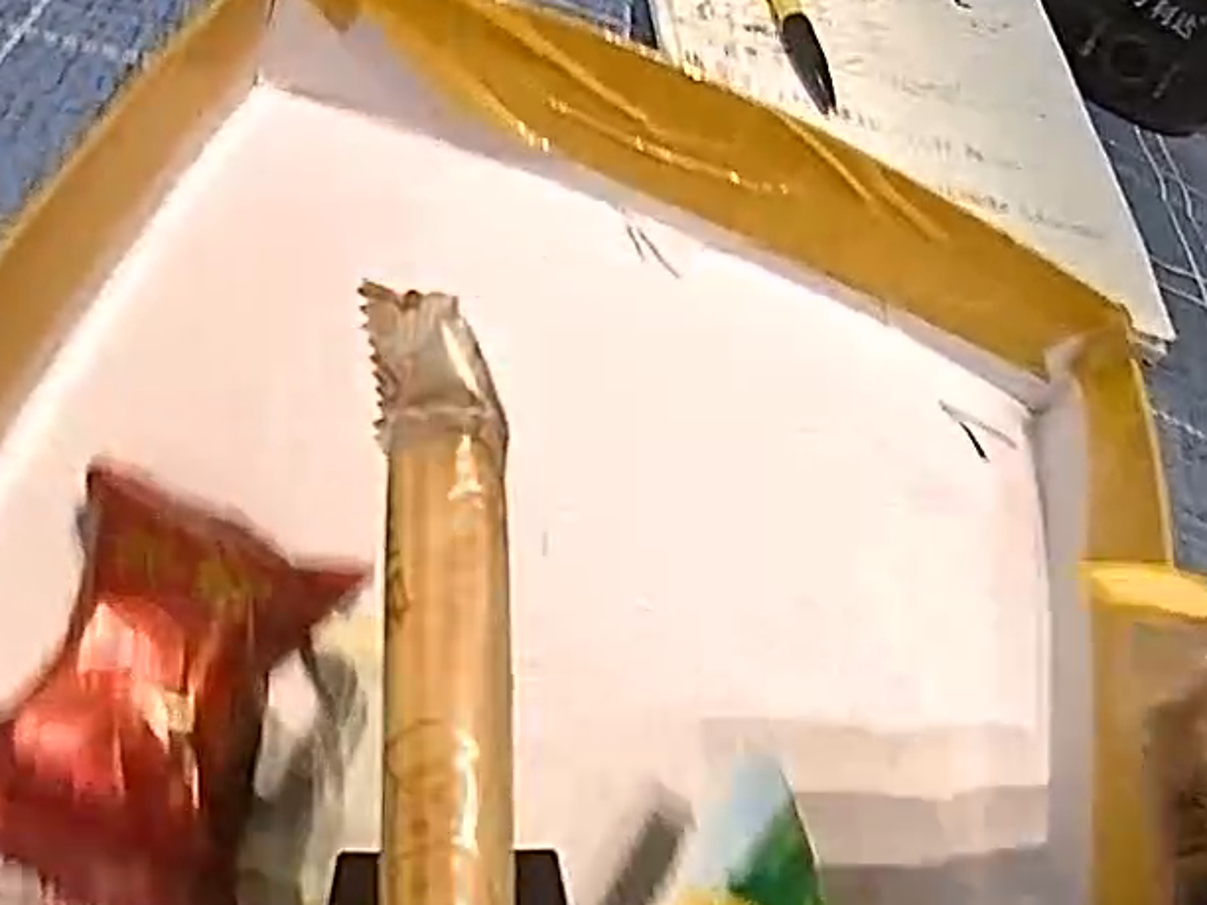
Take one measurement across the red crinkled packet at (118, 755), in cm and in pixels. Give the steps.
Physical size ≈ 6.2 cm
Edges: (58, 897), (223, 513)
Size in the image = √((223 − 58)² + (897 − 513)²) = 418 px
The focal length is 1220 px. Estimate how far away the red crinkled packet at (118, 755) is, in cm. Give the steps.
Distance from the camera = focal length × physical size / size in the image = 1220 × 6.2 / 418 = 18.1 cm
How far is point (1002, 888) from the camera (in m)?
0.216
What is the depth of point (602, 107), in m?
0.268
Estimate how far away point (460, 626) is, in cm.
9.1
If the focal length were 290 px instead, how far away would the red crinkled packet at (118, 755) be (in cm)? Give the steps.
Distance from the camera = focal length × physical size / size in the image = 290 × 6.2 / 418 = 4.3 cm
